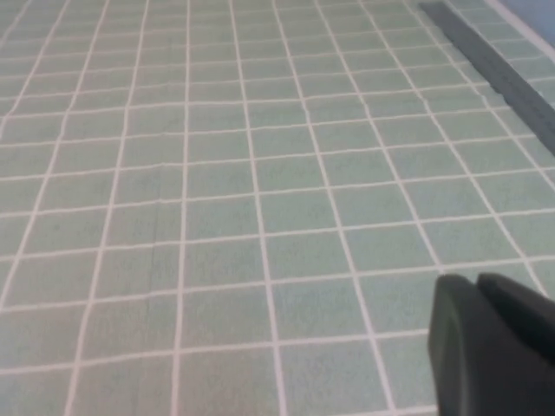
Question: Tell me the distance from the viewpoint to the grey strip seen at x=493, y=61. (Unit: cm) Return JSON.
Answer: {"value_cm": 51.4}

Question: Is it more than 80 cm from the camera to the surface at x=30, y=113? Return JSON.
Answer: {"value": false}

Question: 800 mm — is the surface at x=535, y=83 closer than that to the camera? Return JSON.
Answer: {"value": true}

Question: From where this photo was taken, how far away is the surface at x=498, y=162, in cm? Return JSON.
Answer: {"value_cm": 39.2}

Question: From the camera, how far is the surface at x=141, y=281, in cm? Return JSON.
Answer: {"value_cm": 31.5}

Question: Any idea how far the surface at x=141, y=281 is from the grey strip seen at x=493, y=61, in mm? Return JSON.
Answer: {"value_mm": 401}

